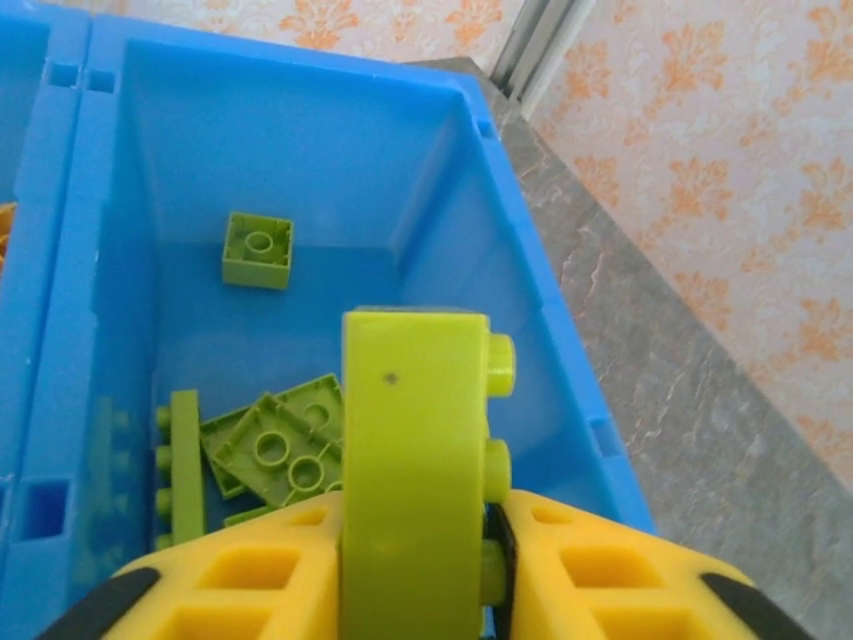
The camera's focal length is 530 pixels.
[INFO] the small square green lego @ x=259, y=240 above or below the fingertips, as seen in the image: Above
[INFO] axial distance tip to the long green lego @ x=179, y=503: 2.6 in
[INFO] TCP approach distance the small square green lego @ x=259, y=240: 7.4 in
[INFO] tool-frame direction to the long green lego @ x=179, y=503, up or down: Down
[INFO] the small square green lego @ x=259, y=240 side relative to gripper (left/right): Left
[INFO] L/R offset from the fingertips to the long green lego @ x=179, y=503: 3.4 in to the left
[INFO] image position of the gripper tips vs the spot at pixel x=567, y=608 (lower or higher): Higher
